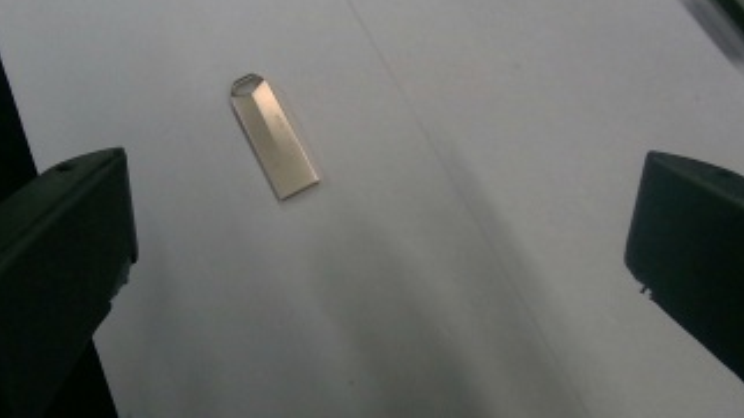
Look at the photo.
<question>will need to grip the metal strip at (289, 172), how wide is it</question>
<answer>around 1.3 cm</answer>
<question>How long is it, the metal strip at (289, 172)?</question>
<answer>around 3.9 cm</answer>
